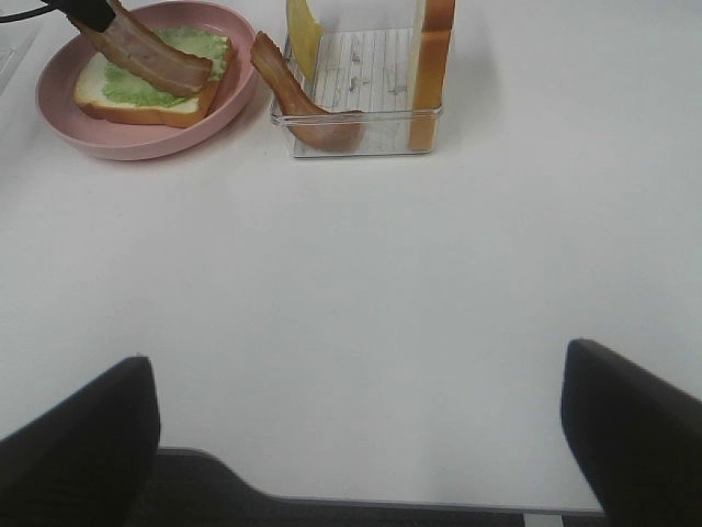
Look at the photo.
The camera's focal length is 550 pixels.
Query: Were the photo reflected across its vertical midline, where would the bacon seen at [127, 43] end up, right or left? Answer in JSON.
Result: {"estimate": "right"}
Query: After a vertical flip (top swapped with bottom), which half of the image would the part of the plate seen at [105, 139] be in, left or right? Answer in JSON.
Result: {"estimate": "left"}
